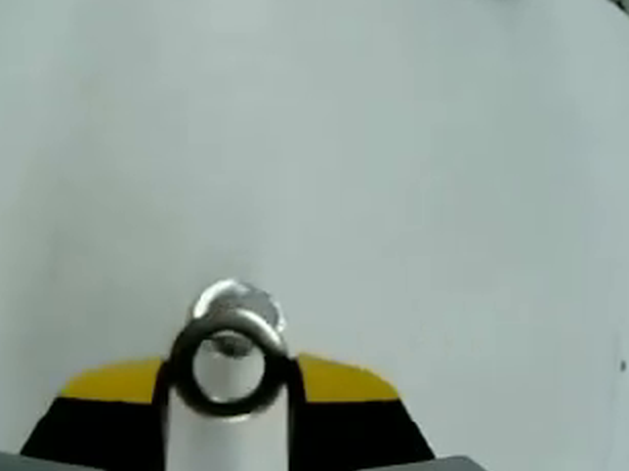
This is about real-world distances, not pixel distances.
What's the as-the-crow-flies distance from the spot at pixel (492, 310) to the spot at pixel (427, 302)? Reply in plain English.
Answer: Straight-line distance, the spot at pixel (492, 310) to the spot at pixel (427, 302): 5 cm.
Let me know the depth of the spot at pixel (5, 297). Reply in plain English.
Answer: The z-distance from the camera to the spot at pixel (5, 297) is 17 cm.
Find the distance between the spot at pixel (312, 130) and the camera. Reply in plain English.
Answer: The range from the camera to the spot at pixel (312, 130) is 24 cm.
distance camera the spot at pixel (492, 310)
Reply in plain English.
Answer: Measured from the camera, the spot at pixel (492, 310) is 26 cm away.
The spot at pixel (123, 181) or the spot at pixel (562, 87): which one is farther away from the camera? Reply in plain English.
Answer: Looking at the spot at pixel (123, 181) and the spot at pixel (562, 87), the one further back is the spot at pixel (562, 87).
